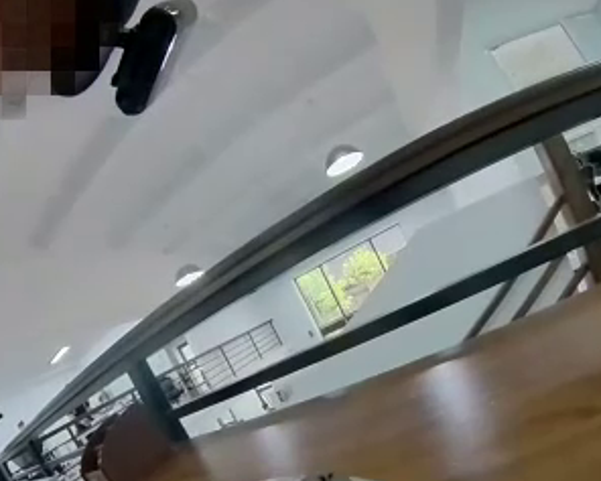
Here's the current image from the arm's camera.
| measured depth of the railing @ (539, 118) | 42 cm. |
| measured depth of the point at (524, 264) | 42 cm. |
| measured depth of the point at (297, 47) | 373 cm. |
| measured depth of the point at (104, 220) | 484 cm. |
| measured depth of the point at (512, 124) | 43 cm. |
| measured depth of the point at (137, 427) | 52 cm. |
